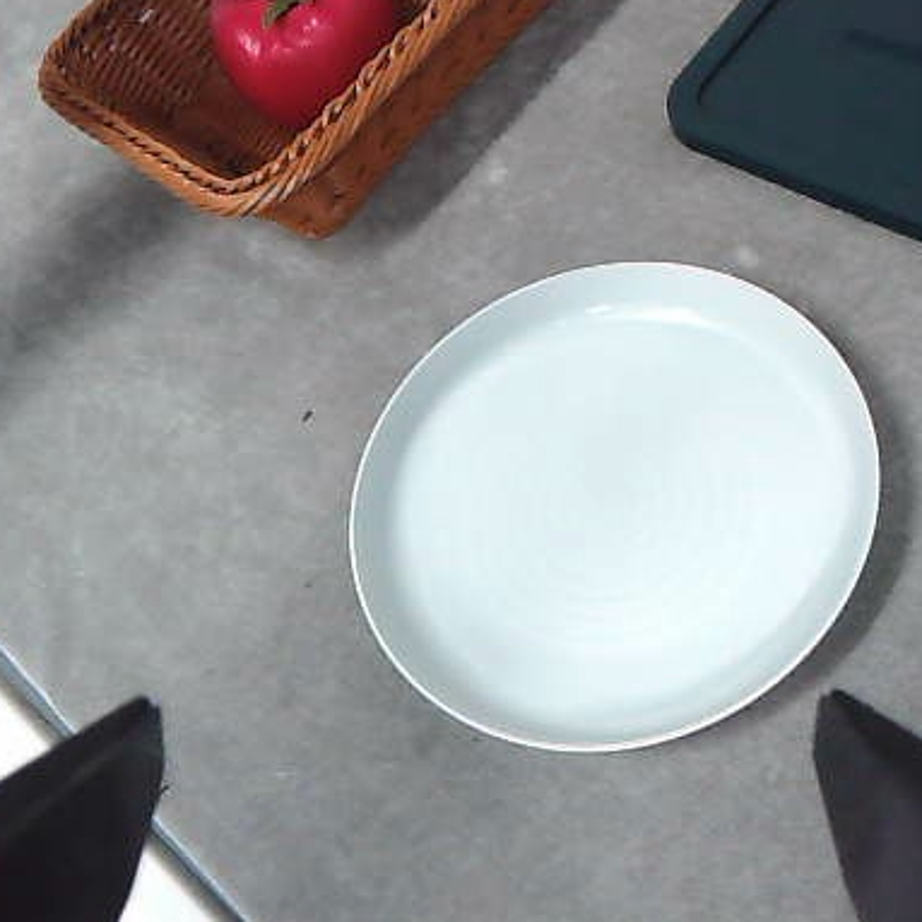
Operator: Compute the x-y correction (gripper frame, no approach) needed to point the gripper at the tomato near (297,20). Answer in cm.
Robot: Left 8.4 centimeters, up 8.3 centimeters.
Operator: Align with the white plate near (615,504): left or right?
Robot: Right.
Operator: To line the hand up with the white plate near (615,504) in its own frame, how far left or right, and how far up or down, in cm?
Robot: Right 4.4 centimeters, down 7.8 centimeters.
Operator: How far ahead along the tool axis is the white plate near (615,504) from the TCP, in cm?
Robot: 24.7 centimeters.
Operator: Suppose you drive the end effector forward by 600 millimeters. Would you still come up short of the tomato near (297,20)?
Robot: Nope.
